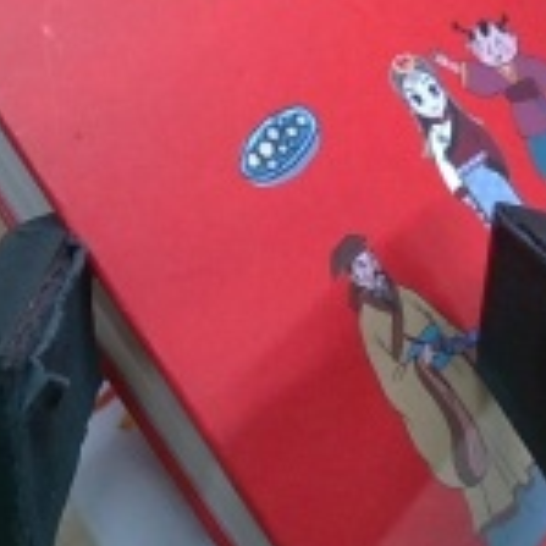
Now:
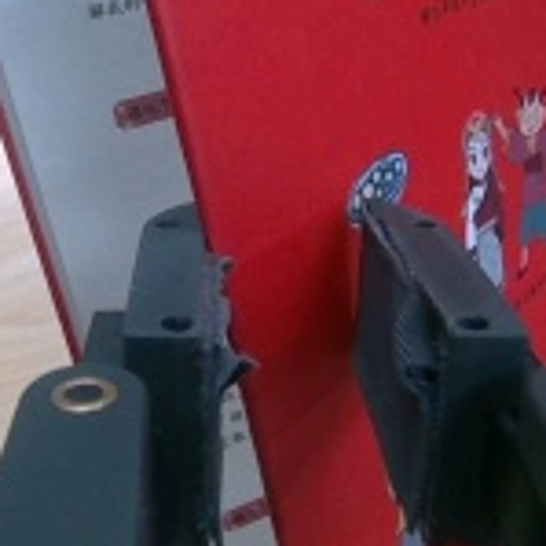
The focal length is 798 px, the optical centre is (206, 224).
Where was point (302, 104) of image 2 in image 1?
moved
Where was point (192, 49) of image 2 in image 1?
moved
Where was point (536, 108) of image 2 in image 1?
moved
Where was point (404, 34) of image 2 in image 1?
moved
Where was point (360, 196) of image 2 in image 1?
moved
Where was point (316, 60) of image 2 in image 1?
moved
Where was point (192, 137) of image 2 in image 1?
moved
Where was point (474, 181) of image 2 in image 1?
moved
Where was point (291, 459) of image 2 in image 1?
moved
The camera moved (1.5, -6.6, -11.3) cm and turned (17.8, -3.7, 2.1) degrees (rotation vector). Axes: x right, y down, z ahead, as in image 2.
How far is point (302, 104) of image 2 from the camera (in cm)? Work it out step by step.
Same point in image 1: it moved, so can't triangulate
Estimated depth ≈ 9.4 cm
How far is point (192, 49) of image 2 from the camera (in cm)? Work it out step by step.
Same point in image 1: it moved, so can't triangulate
Estimated depth ≈ 8.4 cm
